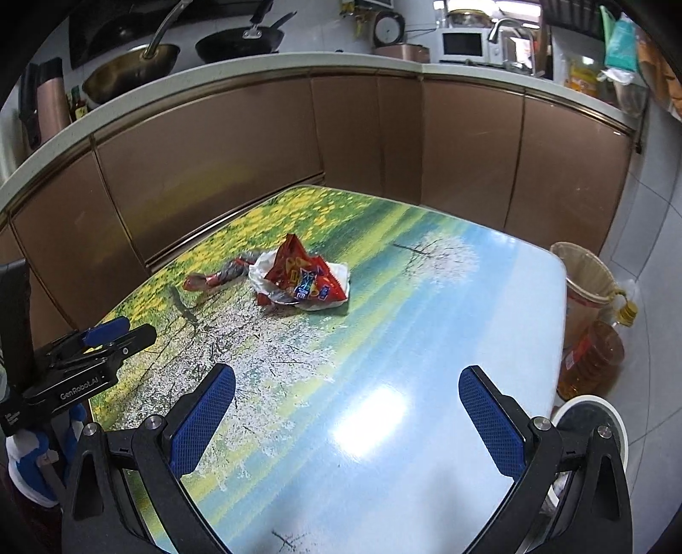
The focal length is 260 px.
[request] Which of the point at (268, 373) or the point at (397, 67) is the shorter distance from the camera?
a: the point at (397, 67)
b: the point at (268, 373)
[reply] b
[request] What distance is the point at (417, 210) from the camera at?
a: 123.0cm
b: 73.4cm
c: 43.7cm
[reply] c
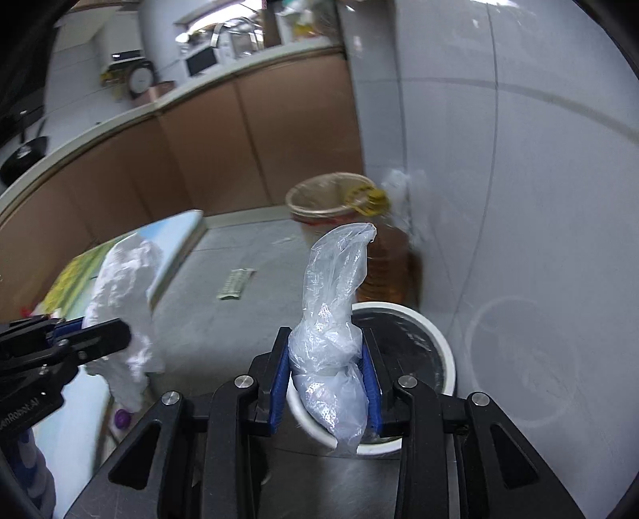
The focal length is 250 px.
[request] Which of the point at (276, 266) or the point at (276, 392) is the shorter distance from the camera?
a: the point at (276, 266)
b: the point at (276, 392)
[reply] b
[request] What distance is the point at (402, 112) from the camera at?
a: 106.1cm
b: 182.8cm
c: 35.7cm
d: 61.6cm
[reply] d
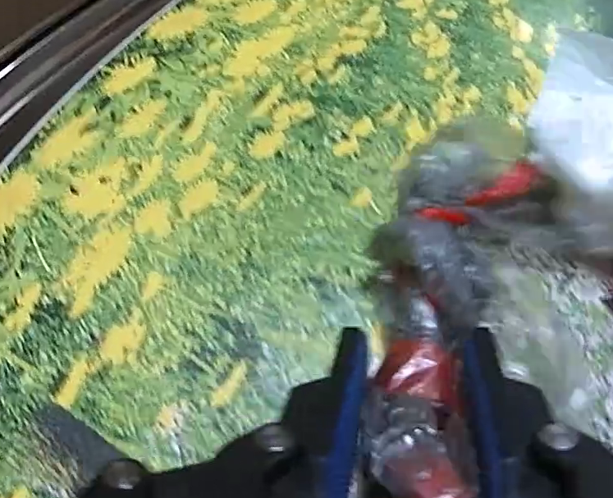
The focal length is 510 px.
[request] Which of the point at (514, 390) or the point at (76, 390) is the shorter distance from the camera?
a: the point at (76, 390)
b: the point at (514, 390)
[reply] b
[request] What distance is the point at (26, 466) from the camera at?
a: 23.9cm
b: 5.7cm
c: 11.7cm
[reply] c
